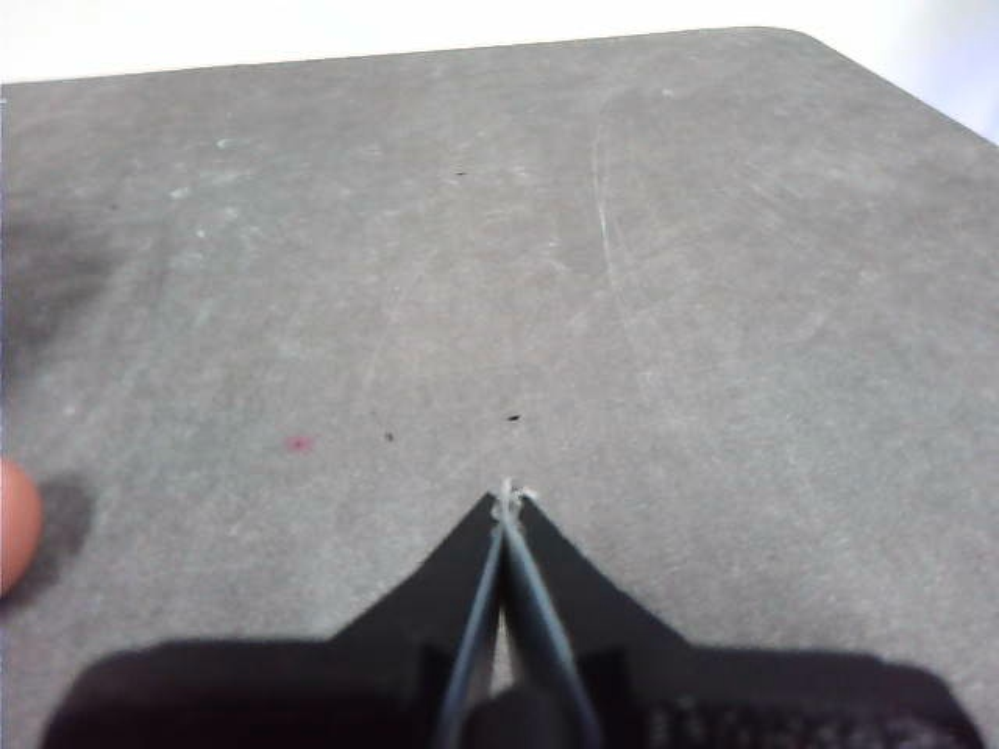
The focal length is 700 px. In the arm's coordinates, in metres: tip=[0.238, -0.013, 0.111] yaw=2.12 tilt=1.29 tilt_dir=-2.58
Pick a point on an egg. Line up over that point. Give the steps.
Egg: at (19, 495)
Going straight down, the gripper lands: below the picture
Offset right in the picture ≈ -0.167 m
Offset up in the picture ≈ 0.072 m
Picture right, in the arm's axes = (cos(yaw), sin(yaw)) = (cos(2.12), sin(2.12)) = (-0.522, 0.853)
Picture up, in the arm's axes = (-sin(yaw), cos(yaw)) = (-0.853, -0.522)
Move = offset right × picture right + offset up × picture up = -0.167 × (-0.522, 0.853) + 0.072 × (-0.853, -0.522) = (0.026, -0.180) m
Target = tip + move = (0.238, -0.013) + (0.026, -0.180) = (0.264, -0.193) m
Distance to move = √(0.026² + (-0.180)²) = 0.182 m
Lined up before the move (within 0.02 m)? 0.182 ≥ 0.02, so no
